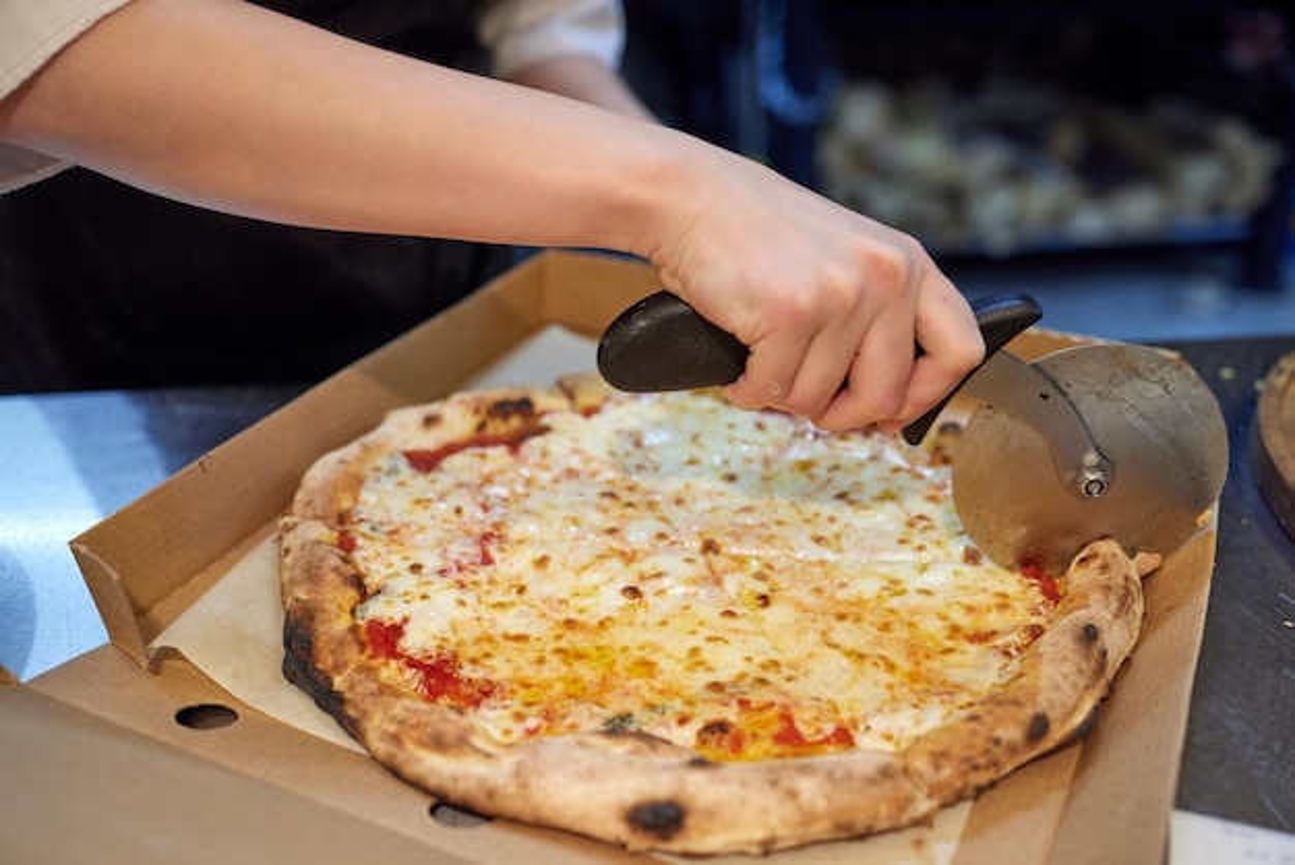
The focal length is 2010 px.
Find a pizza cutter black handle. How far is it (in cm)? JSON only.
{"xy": [718, 354], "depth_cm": 67.7}
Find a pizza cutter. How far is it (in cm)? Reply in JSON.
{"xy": [1014, 435], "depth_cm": 74.7}
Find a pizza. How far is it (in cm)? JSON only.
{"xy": [683, 617], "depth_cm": 73.3}
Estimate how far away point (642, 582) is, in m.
0.752
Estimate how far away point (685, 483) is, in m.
0.831
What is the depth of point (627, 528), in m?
0.789
